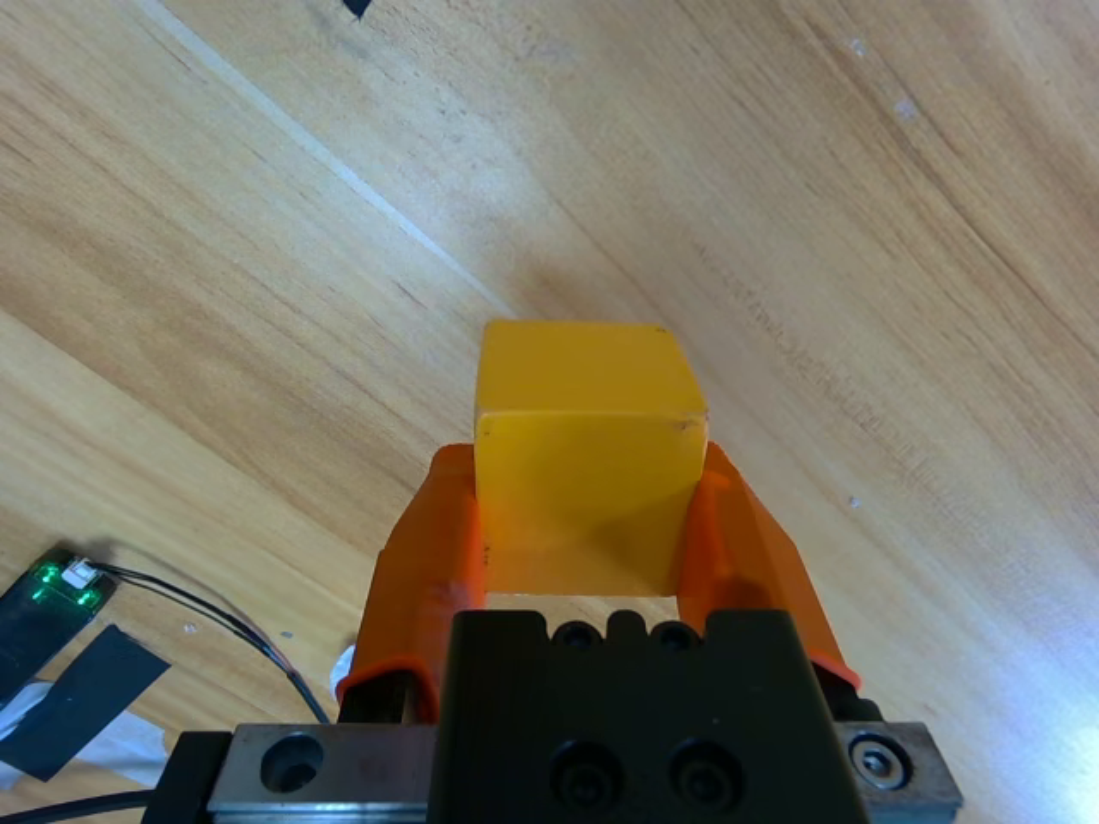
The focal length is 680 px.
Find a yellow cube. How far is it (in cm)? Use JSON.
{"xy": [589, 445], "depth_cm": 11.8}
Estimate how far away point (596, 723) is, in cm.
6.8
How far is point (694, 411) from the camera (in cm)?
11.6
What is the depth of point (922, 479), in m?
0.203
